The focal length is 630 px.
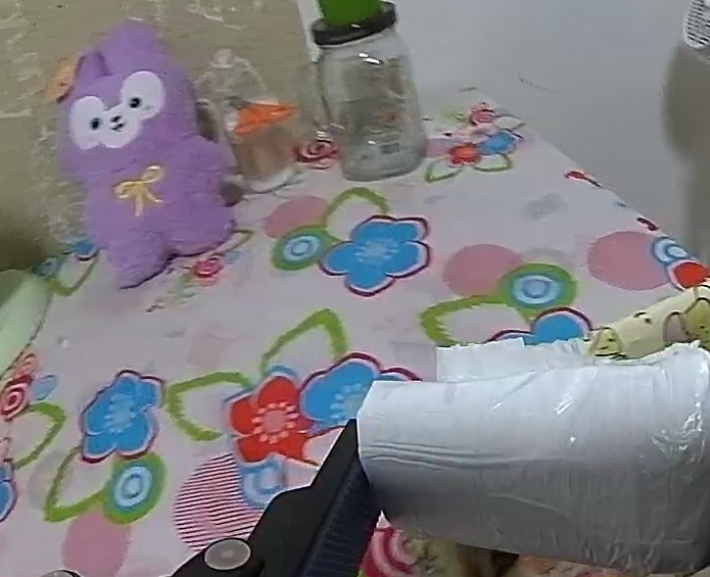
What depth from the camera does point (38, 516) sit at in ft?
1.183

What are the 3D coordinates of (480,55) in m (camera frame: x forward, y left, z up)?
(0.654, -0.130, 0.258)

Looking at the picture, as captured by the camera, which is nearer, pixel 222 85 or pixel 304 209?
pixel 304 209

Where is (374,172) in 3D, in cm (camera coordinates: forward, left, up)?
(53.5, -1.5, 9.9)

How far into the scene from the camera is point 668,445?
0.074 m

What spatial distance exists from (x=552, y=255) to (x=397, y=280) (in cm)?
10.6

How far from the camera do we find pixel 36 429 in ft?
1.396

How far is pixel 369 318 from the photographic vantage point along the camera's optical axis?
0.408 meters

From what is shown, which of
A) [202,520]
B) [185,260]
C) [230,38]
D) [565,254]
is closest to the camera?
[202,520]

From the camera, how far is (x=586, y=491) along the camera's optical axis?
78mm

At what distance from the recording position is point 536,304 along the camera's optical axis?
0.372 metres

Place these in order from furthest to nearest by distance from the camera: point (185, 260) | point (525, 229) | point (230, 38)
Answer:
point (230, 38), point (185, 260), point (525, 229)

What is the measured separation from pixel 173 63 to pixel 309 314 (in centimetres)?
27.3

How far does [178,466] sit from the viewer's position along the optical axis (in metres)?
0.360

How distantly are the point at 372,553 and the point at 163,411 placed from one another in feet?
0.597

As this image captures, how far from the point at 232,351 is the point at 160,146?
193 mm

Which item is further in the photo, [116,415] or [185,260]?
[185,260]

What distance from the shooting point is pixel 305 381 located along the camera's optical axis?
38.2 centimetres

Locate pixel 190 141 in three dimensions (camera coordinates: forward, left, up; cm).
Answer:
(51.9, 14.6, 12.1)

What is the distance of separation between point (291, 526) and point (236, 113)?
1.733ft

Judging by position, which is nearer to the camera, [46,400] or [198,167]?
[46,400]

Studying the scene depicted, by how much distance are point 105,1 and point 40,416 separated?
1.197 ft

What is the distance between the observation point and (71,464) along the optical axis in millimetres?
387
